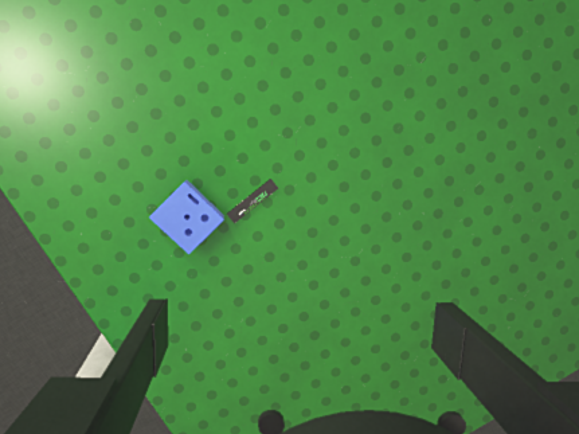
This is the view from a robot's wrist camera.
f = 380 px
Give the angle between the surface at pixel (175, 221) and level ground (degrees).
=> 0°
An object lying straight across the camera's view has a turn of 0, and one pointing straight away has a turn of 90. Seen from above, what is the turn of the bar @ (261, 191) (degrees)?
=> 37°
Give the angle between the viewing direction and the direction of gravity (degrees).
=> 15°
